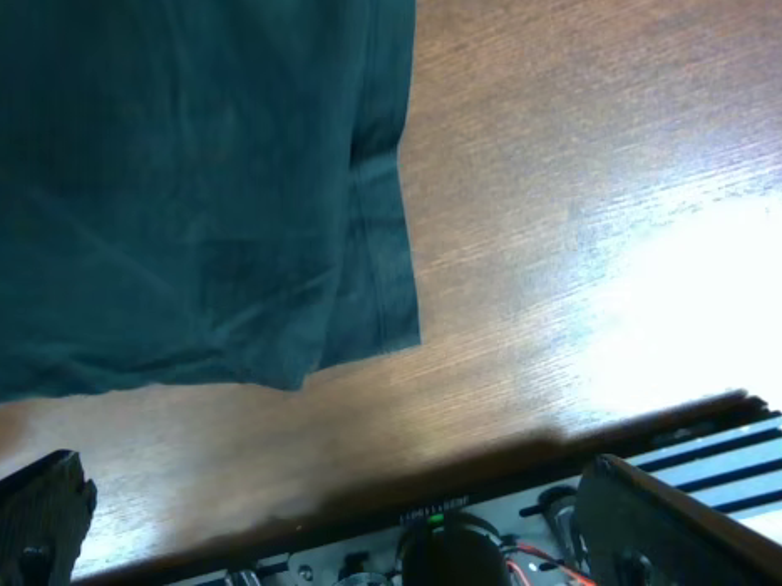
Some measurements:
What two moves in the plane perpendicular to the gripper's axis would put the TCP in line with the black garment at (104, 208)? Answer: left 14 cm, then down 2 cm
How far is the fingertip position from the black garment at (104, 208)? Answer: 27 cm
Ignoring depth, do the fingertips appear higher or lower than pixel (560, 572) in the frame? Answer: higher
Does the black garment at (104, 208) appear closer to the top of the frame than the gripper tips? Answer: yes
